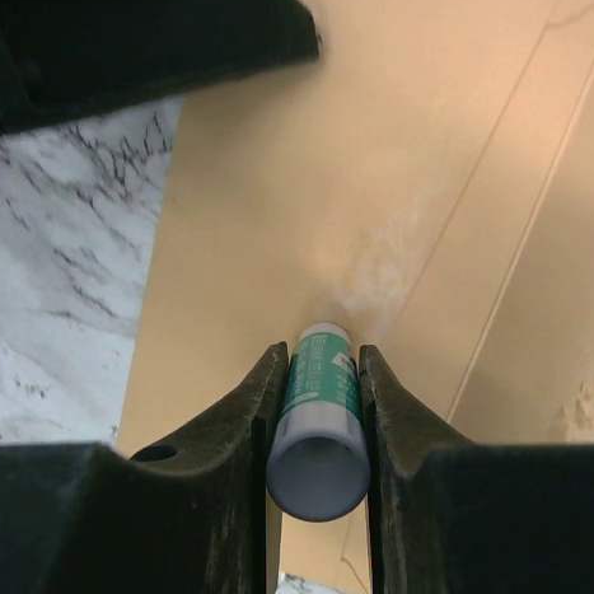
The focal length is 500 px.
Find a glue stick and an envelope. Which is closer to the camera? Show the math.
Glue stick: pixel (318, 472), depth ≈ 9.5 cm
Envelope: pixel (461, 190), depth ≈ 14.9 cm
Comparison: 9.5 < 14.9
Closer: glue stick
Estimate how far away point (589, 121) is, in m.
0.14
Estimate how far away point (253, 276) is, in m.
0.16
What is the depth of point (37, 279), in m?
0.17
